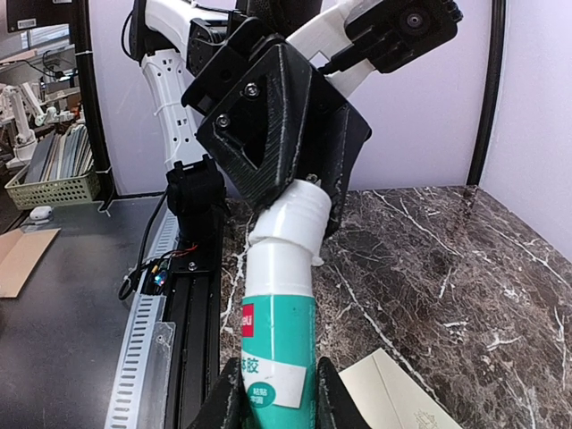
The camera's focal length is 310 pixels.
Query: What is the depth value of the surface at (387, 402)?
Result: About 271 mm
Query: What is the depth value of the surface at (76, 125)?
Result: About 888 mm
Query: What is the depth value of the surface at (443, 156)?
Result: About 765 mm
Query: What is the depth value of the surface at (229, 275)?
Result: About 459 mm
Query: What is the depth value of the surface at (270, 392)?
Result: About 72 mm
